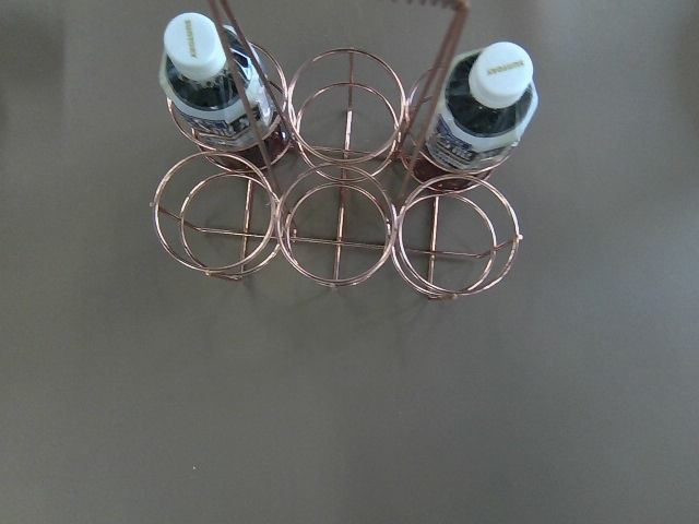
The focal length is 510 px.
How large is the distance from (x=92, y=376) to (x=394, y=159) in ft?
1.120

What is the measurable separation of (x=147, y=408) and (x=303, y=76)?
1.118 feet

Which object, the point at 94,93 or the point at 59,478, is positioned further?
the point at 94,93

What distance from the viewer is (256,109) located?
1.074ft

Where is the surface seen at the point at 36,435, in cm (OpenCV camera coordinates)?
(-28.2, 15.3, 45.4)

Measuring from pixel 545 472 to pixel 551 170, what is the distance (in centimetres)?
27.8

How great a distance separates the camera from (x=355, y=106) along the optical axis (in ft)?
1.603

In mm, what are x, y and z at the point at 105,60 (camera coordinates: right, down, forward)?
(-235, -196, 486)

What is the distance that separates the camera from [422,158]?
1.300ft

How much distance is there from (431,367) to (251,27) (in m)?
0.366

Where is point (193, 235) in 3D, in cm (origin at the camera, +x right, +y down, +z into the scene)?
(-14.5, -2.8, 47.3)

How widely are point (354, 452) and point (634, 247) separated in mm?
322

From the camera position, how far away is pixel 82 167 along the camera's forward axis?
47.6cm

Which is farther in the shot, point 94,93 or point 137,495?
point 94,93

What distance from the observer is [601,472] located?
45.7 centimetres

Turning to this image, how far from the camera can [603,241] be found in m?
0.476

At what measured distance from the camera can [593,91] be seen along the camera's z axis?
490mm

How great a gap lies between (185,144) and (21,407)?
282mm

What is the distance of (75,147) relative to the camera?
478 mm

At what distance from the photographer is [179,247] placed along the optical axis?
0.472m

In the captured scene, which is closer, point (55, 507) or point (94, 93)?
point (55, 507)
